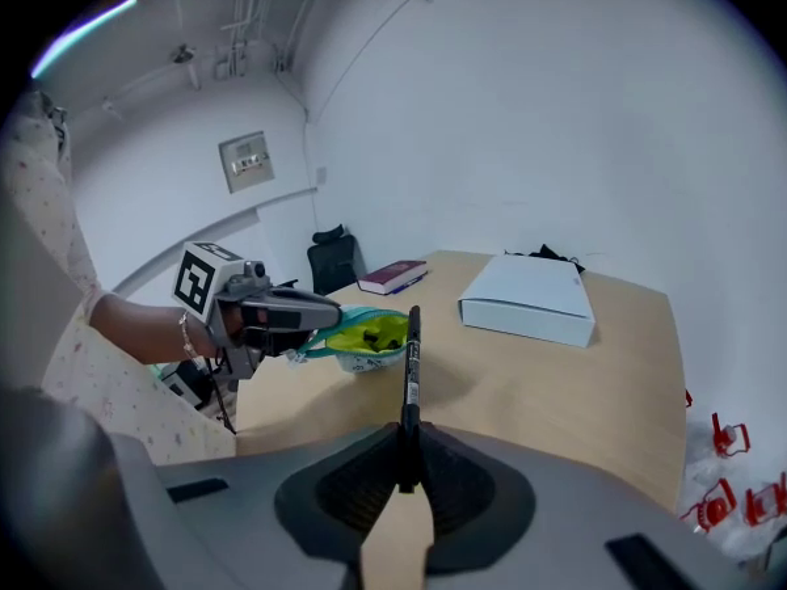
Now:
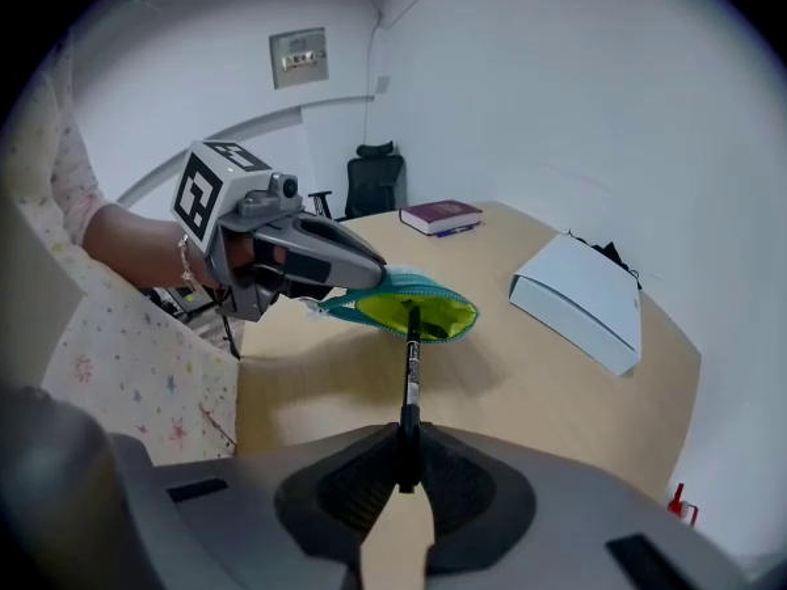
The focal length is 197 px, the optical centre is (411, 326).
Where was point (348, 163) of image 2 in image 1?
[307, 251]
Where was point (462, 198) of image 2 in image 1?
[409, 257]
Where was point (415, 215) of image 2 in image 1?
[370, 281]
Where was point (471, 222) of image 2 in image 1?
[419, 273]
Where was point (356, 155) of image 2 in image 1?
[312, 243]
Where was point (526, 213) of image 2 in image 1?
[466, 251]
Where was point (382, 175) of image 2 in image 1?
[339, 255]
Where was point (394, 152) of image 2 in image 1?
[345, 233]
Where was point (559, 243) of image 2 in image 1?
[496, 262]
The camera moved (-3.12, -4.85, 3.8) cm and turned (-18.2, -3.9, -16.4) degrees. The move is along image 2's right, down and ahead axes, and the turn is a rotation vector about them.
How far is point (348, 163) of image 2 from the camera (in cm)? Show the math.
Same point in image 1: (307, 251)
Lens distortion: too large to triangulate
Depth by eye ≈ 144.3 cm
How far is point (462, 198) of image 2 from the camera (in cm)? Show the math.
Same point in image 1: (409, 257)
Lens distortion: too large to triangulate
Depth by eye ≈ 101.8 cm
